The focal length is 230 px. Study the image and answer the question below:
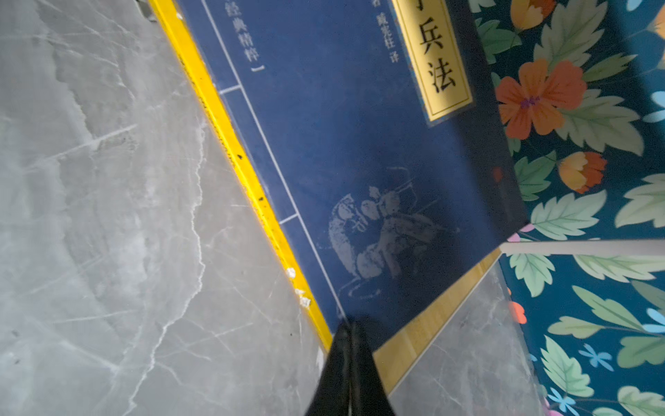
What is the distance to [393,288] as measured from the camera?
10.8 cm

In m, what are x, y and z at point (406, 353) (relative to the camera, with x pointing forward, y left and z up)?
(0.171, -0.043, -0.105)

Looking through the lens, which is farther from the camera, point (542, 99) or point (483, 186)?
point (542, 99)

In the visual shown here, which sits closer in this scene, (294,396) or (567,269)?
(294,396)

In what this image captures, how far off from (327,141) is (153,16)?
15.7cm

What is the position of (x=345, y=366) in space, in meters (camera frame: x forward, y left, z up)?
(0.070, 0.001, -0.047)

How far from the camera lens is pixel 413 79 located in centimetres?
11.5

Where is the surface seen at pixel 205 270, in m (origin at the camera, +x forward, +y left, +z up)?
(0.150, 0.092, -0.042)

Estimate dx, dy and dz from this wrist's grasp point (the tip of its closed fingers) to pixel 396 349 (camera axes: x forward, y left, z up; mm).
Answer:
(73, -36, -49)

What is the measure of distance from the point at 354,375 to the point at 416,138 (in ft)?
0.31

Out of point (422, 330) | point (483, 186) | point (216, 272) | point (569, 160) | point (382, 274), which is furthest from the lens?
point (569, 160)

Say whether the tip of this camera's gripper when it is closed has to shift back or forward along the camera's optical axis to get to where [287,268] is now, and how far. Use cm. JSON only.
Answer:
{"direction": "forward", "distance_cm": 3.4}

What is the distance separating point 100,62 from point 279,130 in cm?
13.8

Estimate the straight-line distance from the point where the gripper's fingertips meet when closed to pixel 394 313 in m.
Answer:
0.03

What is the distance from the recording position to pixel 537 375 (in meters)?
0.34

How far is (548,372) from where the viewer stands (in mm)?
328

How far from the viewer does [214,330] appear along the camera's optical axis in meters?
0.15

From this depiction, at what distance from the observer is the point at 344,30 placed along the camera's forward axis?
0.10 meters

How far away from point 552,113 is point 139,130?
1.149 ft

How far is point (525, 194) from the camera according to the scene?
27.8 centimetres

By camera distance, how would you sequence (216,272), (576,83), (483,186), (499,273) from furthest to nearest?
(499,273)
(576,83)
(216,272)
(483,186)

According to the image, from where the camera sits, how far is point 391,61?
0.11 meters

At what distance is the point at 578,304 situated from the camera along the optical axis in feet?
0.89

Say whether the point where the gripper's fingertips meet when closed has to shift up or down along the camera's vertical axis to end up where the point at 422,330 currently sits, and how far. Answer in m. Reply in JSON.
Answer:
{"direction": "down", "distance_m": 0.044}

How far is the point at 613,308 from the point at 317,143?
1.174 ft

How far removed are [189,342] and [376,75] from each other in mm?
177

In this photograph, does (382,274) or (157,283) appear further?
(157,283)
